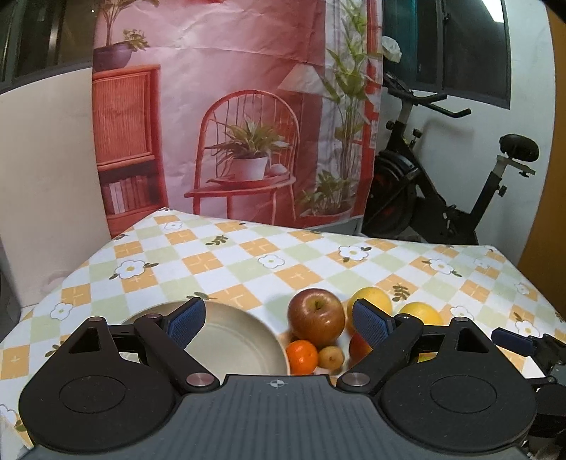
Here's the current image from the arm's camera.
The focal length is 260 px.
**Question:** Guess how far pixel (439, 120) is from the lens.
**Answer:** 1.219 meters

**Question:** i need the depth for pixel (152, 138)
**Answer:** 0.697 meters

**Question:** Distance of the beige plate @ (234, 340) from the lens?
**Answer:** 0.274 meters

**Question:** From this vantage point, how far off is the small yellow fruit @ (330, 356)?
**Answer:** 0.241 meters

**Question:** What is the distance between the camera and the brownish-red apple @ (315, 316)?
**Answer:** 0.257 meters

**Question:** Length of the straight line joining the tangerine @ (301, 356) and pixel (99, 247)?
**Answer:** 1.091 meters

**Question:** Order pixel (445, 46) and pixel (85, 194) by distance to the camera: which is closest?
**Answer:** Pixel (85, 194)

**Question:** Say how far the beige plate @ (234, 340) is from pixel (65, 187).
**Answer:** 1.018 meters

